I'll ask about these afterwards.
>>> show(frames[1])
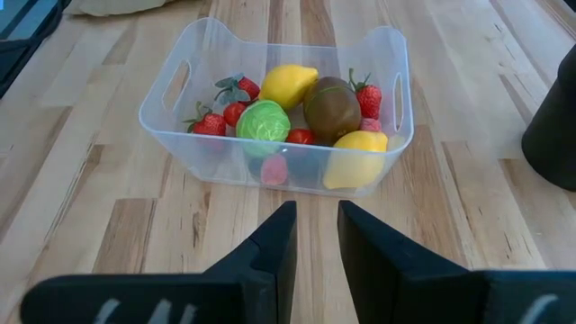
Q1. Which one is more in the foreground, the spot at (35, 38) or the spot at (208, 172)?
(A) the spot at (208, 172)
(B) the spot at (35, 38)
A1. (A)

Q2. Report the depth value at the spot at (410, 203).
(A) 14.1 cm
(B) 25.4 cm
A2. (B)

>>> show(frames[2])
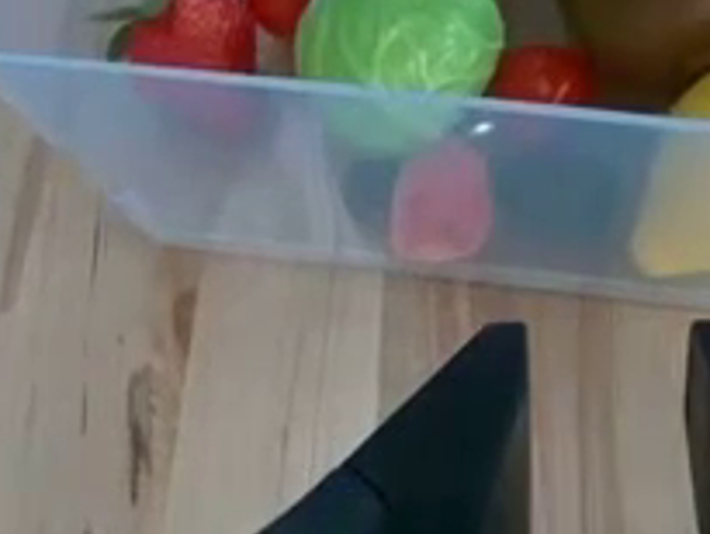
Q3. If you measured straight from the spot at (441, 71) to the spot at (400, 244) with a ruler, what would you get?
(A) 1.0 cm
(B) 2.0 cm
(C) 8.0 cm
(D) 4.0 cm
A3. (D)

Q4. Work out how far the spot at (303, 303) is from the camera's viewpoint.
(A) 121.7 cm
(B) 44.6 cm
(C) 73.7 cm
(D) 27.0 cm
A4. (D)

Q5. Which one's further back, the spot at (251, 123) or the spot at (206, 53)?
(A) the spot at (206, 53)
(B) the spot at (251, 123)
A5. (A)

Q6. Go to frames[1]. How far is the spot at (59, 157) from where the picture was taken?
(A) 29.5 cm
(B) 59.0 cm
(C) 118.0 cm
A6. (A)

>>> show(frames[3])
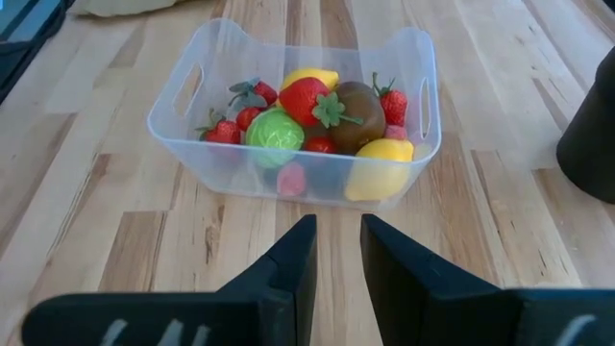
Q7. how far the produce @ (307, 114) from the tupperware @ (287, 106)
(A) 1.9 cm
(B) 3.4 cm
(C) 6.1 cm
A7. (A)

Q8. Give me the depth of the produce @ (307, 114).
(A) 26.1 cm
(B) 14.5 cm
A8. (A)

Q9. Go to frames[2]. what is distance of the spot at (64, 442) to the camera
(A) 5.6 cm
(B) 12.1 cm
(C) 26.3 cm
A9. (C)

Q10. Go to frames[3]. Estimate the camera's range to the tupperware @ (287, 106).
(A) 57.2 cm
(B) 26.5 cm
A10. (B)

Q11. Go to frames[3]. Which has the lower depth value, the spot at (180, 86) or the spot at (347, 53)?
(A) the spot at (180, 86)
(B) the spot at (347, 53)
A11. (A)

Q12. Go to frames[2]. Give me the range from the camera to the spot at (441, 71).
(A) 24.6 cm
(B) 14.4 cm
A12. (A)

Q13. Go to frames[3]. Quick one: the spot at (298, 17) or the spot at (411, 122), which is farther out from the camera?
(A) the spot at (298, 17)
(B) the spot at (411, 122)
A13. (A)

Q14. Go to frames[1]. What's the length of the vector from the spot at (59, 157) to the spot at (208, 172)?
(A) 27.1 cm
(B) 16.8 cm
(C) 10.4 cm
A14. (B)

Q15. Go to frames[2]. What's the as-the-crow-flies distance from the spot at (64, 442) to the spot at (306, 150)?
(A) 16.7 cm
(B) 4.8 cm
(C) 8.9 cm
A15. (C)

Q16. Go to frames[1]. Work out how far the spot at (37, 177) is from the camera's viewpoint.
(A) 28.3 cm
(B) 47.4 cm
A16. (A)

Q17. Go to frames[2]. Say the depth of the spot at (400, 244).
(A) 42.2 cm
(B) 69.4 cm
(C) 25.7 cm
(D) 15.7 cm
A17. (C)

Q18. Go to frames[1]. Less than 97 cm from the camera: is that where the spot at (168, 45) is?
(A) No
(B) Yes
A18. (B)

